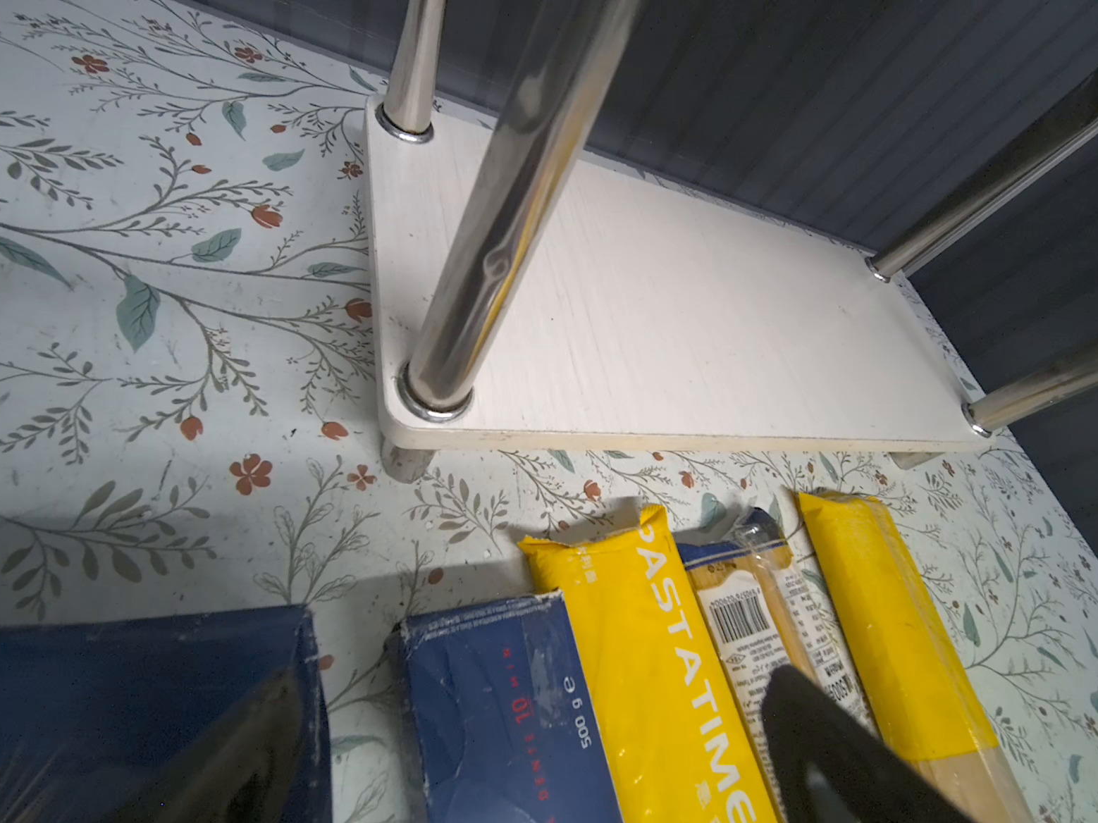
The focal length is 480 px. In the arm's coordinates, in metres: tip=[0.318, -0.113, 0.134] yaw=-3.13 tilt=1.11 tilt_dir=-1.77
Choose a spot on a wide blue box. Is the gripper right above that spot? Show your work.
Wide blue box: at (73, 704)
Spot straight below the gripper: (426, 729)
Gap right in the picture ~ -0.088 m
Gap up in the picture ~ 0.001 m
Picture right, in the arm's axes = (cos(yaw), sin(yaw)) = (cos(-3.13), sin(-3.13)) = (-1.000, -0.012)
Picture up, in the arm's axes = (-sin(yaw), cos(yaw)) = (0.012, -1.000)
Move = gap right * picture right + gap up * picture up = -0.088 * (-1.000, -0.012) + 0.001 * (0.012, -1.000) = (0.088, 0.000) m
New position = tip + move = (0.318, -0.113) + (0.088, 0.000) = (0.406, -0.113) m
Length of the move = sqrt(0.088**2 + 0.000**2) = 0.088 m
Lined up (within 0.02 m)? 0.088 >= 0.02, so no
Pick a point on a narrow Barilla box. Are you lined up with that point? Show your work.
Narrow Barilla box: at (500, 717)
Spot straight below the gripper: (426, 729)
Gap right in the picture ~ 0.025 m
Gap up in the picture ~ 0.004 m
Picture right, in the arm's axes = (cos(yaw), sin(yaw)) = (cos(-3.13), sin(-3.13)) = (-1.000, -0.012)
Picture up, in the arm's axes = (-sin(yaw), cos(yaw)) = (0.012, -1.000)
Move = gap right * picture right + gap up * picture up = 0.025 * (-1.000, -0.012) + 0.004 * (0.012, -1.000) = (-0.025, -0.004) m
New position = tip + move = (0.318, -0.113) + (-0.025, -0.004) = (0.293, -0.117) m
Length of the move = sqrt((-0.025)**2 + (-0.004)**2) = 0.025 m
Lined up (within 0.02 m)? 0.025 >= 0.02, so no
